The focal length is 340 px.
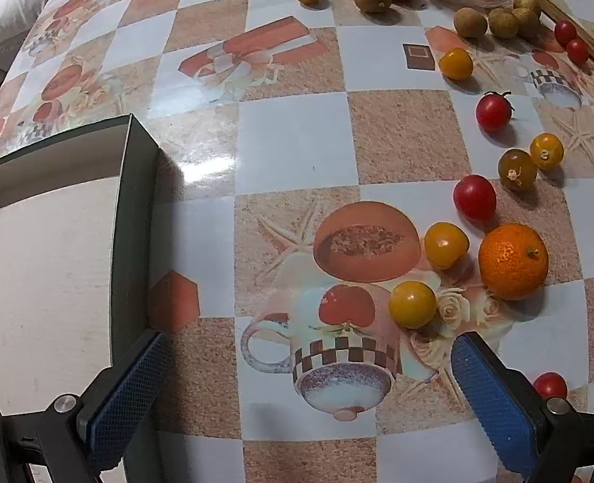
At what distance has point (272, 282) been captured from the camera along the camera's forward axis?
16.3 cm

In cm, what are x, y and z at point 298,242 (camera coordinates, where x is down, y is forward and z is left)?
(0.1, 16.6, -0.1)

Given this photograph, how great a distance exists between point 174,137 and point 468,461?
0.814 ft

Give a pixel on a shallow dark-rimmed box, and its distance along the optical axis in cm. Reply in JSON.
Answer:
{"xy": [132, 212], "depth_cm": 15.6}

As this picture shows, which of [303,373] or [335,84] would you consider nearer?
[303,373]

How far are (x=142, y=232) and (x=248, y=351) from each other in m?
0.083

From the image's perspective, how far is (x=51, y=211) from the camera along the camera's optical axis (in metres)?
0.189

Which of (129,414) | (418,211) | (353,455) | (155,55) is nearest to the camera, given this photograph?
(129,414)

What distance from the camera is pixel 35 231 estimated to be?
186mm

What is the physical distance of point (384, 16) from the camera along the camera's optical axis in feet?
0.664

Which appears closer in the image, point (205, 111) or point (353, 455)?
point (353, 455)

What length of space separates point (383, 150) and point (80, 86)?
0.252m

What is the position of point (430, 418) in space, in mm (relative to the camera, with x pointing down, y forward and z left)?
(86, 137, -63)

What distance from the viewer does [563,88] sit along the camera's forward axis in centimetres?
17.4

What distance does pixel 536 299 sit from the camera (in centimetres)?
14.4

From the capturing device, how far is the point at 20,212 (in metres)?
0.193

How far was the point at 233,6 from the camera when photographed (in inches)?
8.73

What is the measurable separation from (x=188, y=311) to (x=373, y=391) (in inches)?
3.91

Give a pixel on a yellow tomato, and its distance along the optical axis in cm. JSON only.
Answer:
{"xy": [411, 303], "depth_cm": 13.6}
